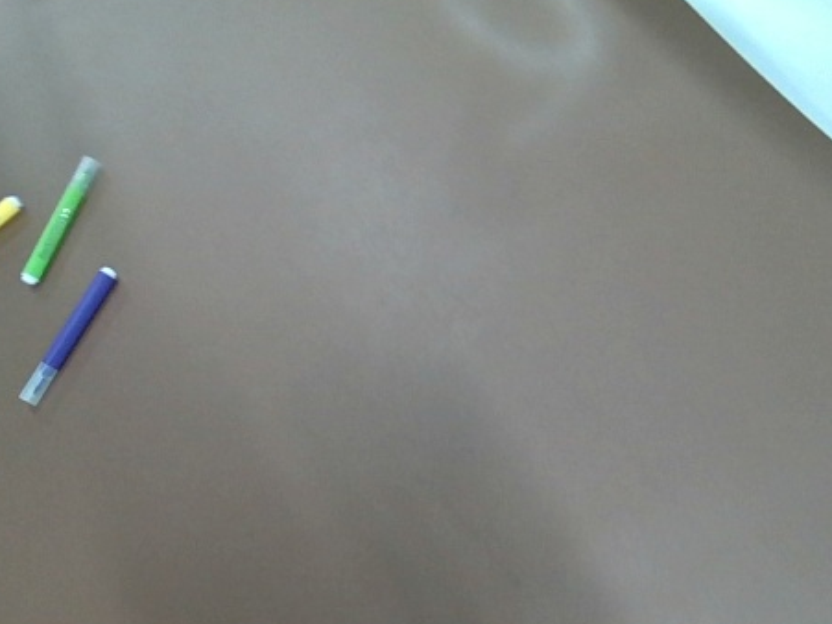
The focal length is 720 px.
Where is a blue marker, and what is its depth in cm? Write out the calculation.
Pixel: (91, 303)
Endpoints: (27, 401), (112, 269)
Apparent span = sqrt((112 - 27)^2 + (401 - 269)^2) = 157 px
True span: about 13.1 cm
Distance from the camera = focal length * true span / apparent span = 720 * 13.1 / 157 = 60.1 cm
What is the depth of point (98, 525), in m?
0.536
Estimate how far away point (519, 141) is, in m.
0.529
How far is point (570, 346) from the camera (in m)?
0.464
